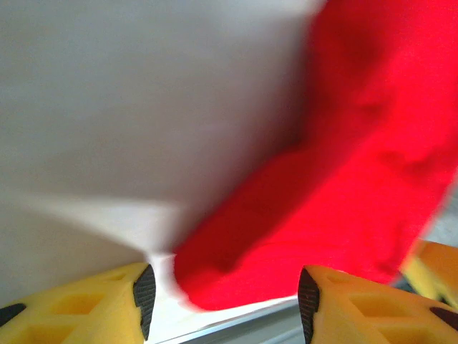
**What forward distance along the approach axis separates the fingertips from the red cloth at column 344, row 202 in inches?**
around 1.4 inches

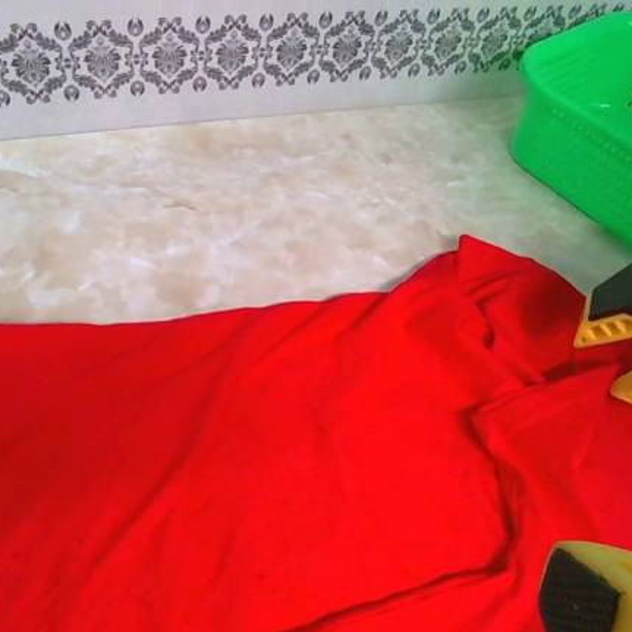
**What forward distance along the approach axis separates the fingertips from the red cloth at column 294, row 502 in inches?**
around 8.8 inches

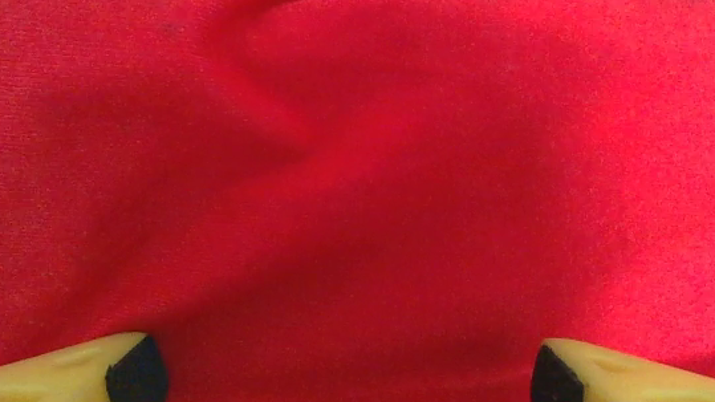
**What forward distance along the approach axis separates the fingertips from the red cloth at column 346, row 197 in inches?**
around 0.5 inches

